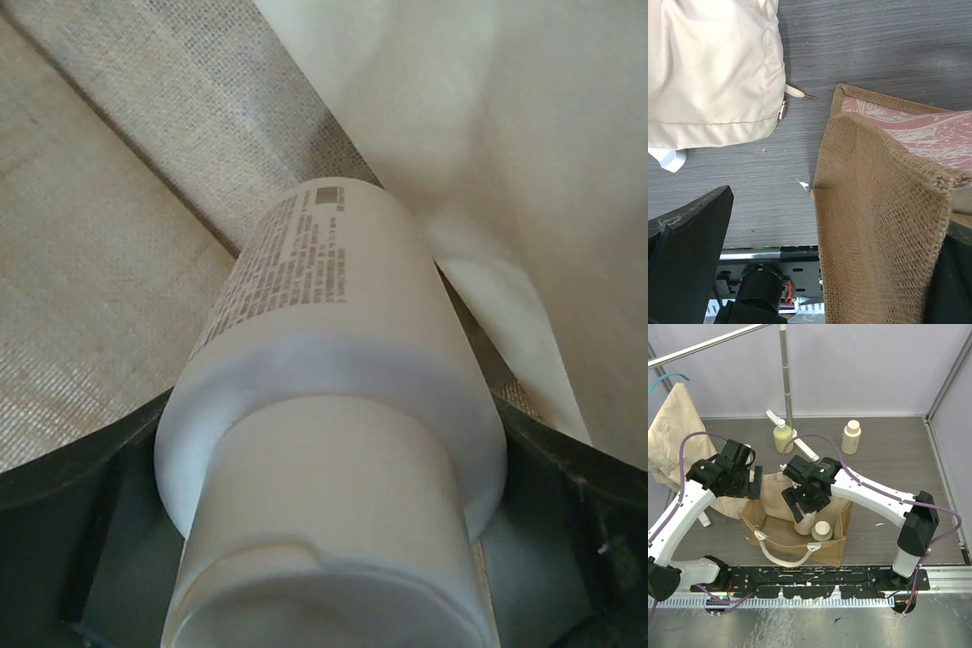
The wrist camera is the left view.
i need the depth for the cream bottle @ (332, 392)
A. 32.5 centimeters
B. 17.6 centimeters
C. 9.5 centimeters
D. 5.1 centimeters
C
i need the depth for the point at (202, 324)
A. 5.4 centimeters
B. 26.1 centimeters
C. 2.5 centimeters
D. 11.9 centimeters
B
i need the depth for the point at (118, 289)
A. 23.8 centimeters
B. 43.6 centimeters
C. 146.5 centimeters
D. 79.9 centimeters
A
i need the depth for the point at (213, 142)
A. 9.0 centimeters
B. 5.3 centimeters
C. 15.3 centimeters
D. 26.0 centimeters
D
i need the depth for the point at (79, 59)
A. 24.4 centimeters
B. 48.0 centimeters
A
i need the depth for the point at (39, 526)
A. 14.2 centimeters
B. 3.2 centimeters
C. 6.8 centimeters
C
